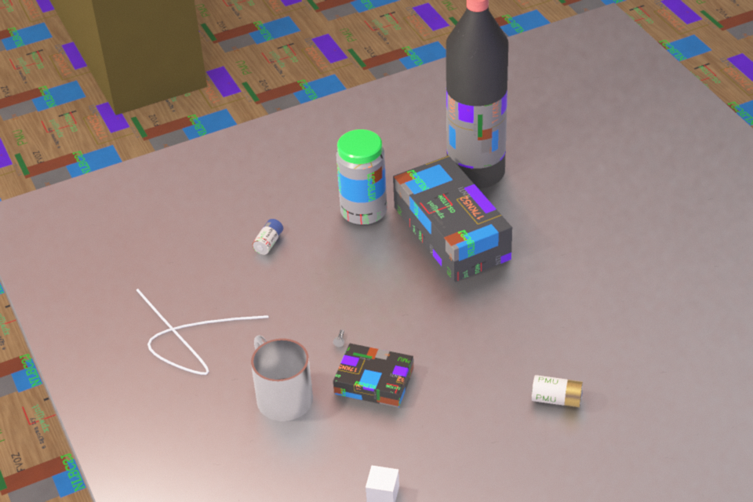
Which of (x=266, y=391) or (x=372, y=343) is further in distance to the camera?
(x=372, y=343)

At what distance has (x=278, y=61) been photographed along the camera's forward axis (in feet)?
12.752

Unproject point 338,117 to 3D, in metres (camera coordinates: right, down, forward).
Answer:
(-0.060, -0.212, 2.287)

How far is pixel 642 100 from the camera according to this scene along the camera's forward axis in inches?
90.04

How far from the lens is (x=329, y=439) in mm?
1813

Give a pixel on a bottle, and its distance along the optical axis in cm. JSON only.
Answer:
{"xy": [477, 95], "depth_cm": 202.8}

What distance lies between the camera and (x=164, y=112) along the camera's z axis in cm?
374.5

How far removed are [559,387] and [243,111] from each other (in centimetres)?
206.9

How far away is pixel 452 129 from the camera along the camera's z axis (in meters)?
2.096

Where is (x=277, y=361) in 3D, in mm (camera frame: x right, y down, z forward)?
(-128, 142, 1862)

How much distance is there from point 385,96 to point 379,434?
2.291 feet

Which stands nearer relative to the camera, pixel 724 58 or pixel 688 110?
pixel 688 110

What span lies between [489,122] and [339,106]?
331 millimetres

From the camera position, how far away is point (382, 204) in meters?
2.086

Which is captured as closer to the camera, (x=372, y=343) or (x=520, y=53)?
(x=372, y=343)

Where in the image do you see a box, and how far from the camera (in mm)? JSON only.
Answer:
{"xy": [452, 218], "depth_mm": 2009}

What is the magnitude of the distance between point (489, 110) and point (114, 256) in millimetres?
576

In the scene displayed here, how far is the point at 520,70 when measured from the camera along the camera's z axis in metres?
2.357

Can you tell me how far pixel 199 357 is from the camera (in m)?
1.920
